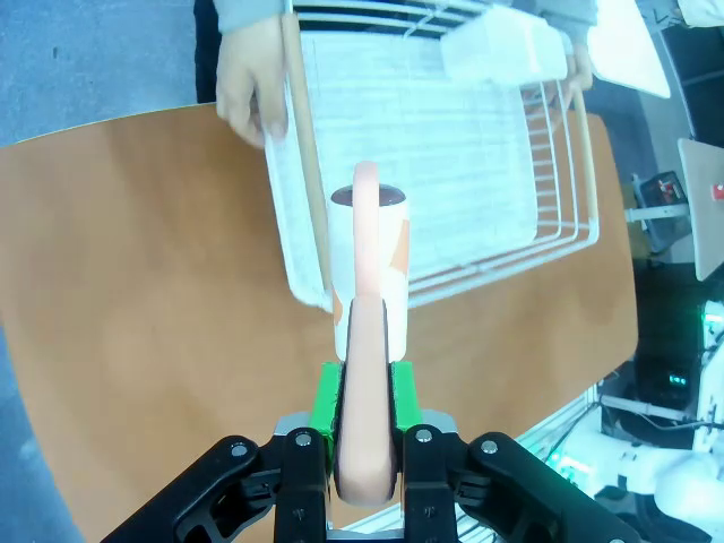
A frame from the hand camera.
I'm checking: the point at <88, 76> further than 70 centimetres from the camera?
yes
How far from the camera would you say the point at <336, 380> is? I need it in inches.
Estimated at 5 inches.
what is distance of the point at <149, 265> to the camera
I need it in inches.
It's 17 inches away.
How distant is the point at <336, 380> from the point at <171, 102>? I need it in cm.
The distance is about 131 centimetres.
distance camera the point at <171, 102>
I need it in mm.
The depth is 1137 millimetres.
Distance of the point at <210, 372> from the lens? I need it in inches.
Looks like 18 inches.
